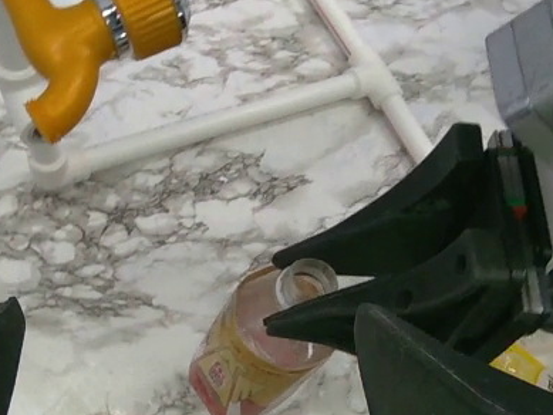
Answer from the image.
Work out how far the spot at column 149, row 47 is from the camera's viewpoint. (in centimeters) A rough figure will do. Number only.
24
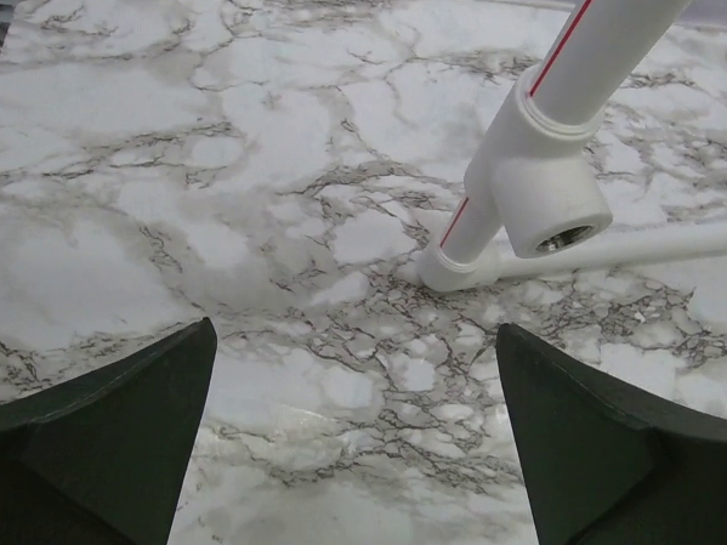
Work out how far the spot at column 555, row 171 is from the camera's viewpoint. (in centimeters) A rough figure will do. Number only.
17
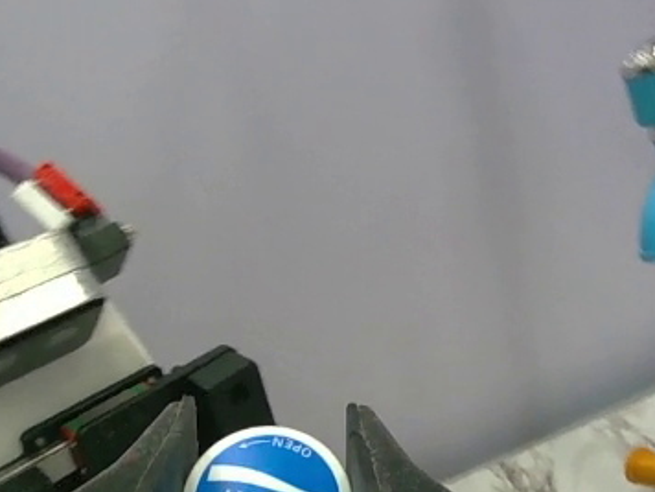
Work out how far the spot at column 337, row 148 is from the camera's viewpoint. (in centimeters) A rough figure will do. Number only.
62
